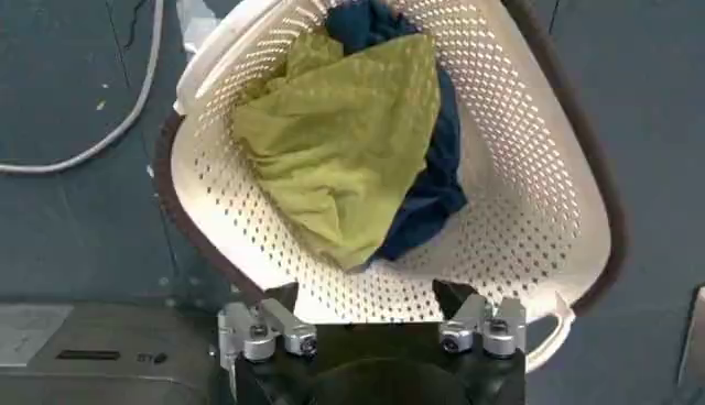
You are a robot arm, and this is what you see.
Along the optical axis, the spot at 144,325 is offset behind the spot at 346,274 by 4 inches.
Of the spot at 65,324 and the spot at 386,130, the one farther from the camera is the spot at 65,324.
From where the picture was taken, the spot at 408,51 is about 16 inches away.
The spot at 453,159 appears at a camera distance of 19 inches.
